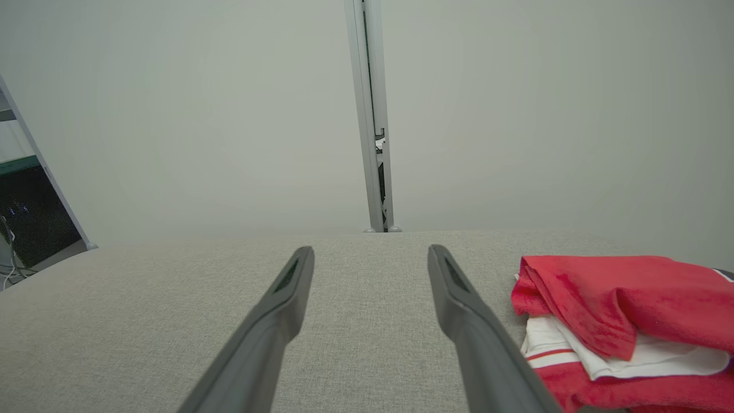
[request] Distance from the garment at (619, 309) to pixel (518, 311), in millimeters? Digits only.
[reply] 82
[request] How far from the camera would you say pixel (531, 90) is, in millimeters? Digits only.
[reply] 611
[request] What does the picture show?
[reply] Two gripper fingers reach over a plain greyish surface with red and white cloth on the right and pale panels behind.
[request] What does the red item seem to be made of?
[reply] It seems to be made of soft fabric.
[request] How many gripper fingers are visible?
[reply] Two fingers
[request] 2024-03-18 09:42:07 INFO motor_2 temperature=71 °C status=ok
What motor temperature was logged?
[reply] 71 °C
